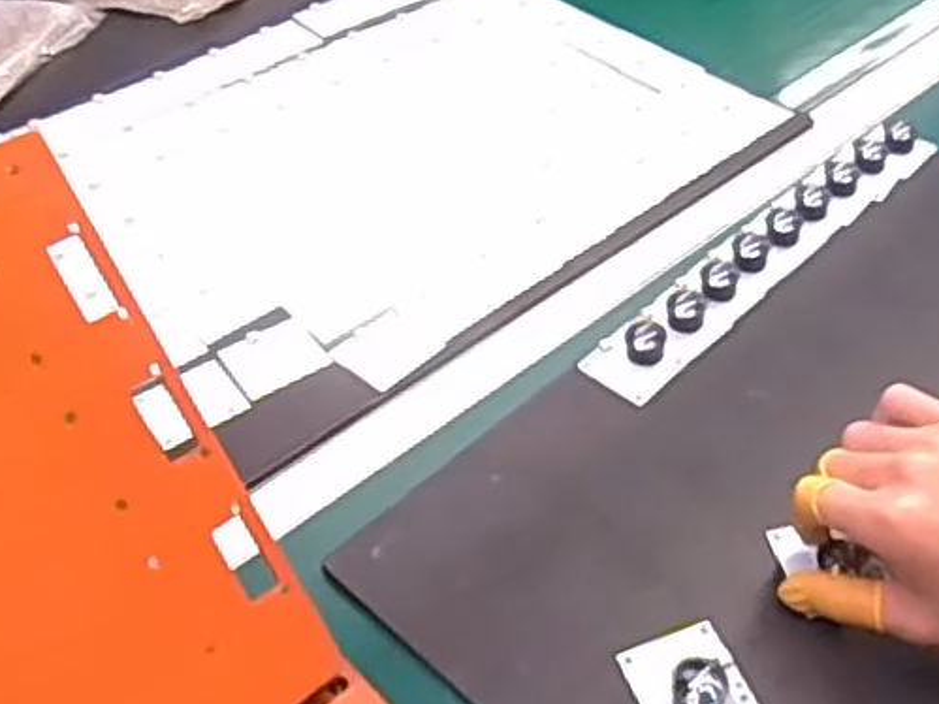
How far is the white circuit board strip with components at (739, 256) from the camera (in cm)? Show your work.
Endpoints: (604, 389), (909, 126)
True size ~ 24.4 cm
Size in pixels = sqrt((909 - 604)**2 + (389 - 126)**2) = 403 px
Focal length ~ 1150 px
Distance from the camera = focal length * true size / size in pixels = 1150 * 24.4 / 403 = 69.6 cm
